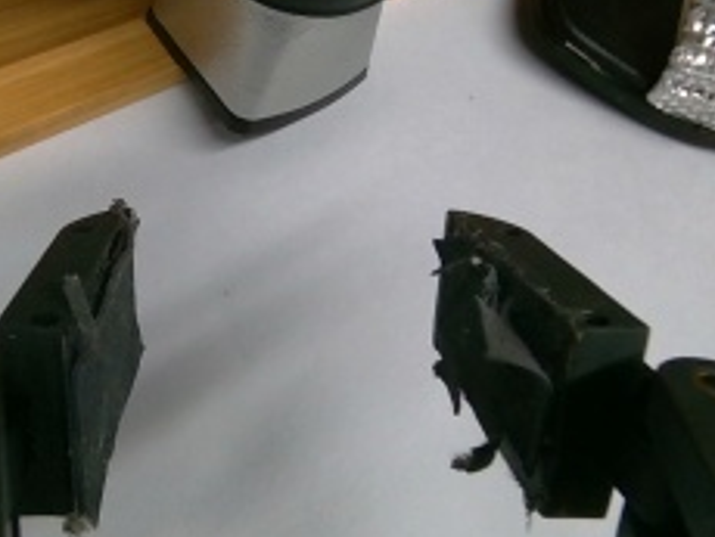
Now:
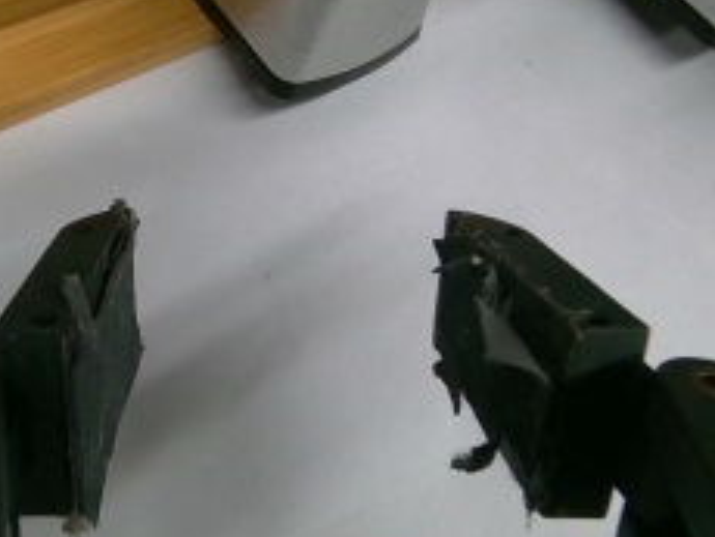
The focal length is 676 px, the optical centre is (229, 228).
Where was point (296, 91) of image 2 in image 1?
[252, 127]
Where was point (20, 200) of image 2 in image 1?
[2, 225]
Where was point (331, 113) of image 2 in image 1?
[286, 145]
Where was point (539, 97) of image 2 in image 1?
[478, 130]
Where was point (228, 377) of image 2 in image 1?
[189, 383]
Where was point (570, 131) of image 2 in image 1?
[505, 161]
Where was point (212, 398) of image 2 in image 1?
[174, 403]
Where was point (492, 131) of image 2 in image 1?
[434, 161]
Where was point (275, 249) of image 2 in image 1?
[233, 269]
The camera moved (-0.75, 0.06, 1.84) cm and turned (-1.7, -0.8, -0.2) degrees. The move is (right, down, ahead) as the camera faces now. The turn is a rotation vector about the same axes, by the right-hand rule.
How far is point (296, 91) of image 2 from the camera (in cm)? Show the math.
Same point in image 1: (252, 127)
Lens distortion: small
Without the rotation = (252, 127) rotated by (1.7, 0.8, 0.2) degrees = (262, 106)
Disparity in x = 262 - 296 = -34 px
Pixels from centre = 262 - 229 = 33 px
Depth = (focal length * move right - pixels from centre * move ahead) / disparity = (676 * (-0.75) - 33 * 1.84) / (-34) = (-507 - 60.72) / (-34) = -567.72 / (-34) = 16.7 cm
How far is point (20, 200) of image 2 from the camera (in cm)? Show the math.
Same point in image 1: (2, 225)
Lens distortion: small
Without the rotation = (2, 225) rotated by (1.7, 0.8, 0.2) degrees = (12, 204)
Disparity in x = 12 - 20 = -8 px, too small to triangulate
Depth ~ 15.6 cm
